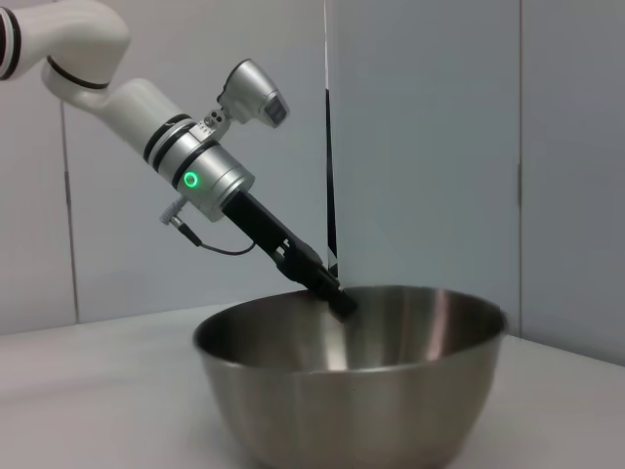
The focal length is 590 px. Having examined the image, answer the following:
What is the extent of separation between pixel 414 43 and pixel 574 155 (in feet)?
0.976

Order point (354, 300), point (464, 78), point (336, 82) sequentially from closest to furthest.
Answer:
1. point (354, 300)
2. point (464, 78)
3. point (336, 82)

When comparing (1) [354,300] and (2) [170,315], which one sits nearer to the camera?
(1) [354,300]

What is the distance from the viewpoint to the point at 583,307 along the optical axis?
2.156 feet

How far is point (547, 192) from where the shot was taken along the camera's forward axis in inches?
26.54

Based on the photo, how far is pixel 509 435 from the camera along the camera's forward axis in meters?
0.472

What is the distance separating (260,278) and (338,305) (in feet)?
1.510

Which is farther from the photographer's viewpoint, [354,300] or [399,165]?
[399,165]

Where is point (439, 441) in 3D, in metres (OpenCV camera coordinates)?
(0.078, 0.132, 0.384)

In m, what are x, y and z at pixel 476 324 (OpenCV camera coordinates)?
(0.129, 0.073, 0.488)

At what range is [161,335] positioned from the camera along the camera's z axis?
0.802 meters

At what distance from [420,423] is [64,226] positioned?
65.0cm

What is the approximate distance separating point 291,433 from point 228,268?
617 millimetres

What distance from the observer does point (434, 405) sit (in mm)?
368

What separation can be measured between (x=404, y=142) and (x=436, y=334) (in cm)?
41.4

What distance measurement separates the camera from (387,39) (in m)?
0.876

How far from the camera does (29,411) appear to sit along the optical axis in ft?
1.847

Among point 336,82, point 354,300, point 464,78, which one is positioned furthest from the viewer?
point 336,82

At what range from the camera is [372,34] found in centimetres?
90.3

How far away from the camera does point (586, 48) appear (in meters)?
0.614

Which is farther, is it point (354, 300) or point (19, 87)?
point (19, 87)

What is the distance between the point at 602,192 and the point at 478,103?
0.650ft

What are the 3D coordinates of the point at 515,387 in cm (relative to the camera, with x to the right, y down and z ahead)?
(18.8, 14.5, 57.1)
